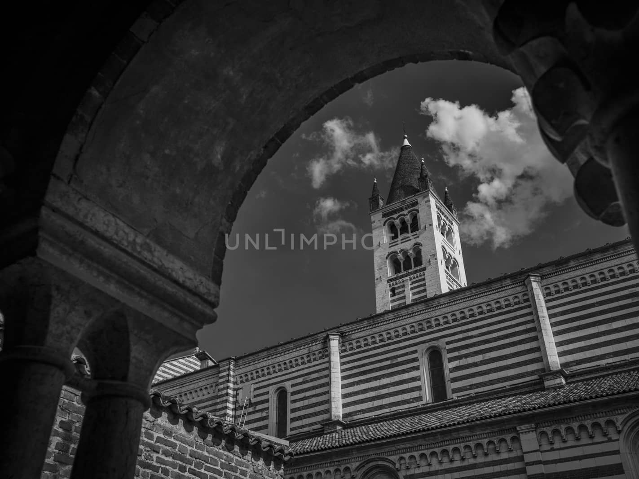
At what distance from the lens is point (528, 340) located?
62.4 feet

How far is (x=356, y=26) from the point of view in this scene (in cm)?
339

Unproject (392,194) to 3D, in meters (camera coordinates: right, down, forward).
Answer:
(5.05, -3.09, 39.63)

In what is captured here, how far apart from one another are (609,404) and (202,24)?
1303cm

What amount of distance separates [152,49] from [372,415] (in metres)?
19.3

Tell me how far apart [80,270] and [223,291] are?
20.5m

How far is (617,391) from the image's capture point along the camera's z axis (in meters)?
12.7

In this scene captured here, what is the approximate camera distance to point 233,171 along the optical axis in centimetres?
386

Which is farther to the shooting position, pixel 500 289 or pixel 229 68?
pixel 500 289

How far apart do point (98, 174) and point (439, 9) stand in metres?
2.04

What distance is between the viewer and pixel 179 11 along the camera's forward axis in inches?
119

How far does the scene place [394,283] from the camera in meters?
34.9

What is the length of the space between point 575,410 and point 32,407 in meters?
13.3

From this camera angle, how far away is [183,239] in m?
3.64

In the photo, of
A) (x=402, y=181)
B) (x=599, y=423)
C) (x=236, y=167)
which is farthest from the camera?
(x=402, y=181)

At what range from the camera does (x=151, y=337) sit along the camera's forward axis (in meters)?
3.36

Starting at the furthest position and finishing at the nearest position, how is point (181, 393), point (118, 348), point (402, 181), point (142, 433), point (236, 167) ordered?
point (402, 181) → point (181, 393) → point (142, 433) → point (236, 167) → point (118, 348)

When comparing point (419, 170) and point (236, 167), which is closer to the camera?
point (236, 167)

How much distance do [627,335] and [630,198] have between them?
59.4ft

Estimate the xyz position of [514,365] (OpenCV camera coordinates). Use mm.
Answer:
(6388, 4112, 18747)

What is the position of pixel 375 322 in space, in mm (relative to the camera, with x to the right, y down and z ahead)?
(2214, 3286, 22864)

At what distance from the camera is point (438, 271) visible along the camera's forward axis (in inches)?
1301

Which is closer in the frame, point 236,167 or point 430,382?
point 236,167
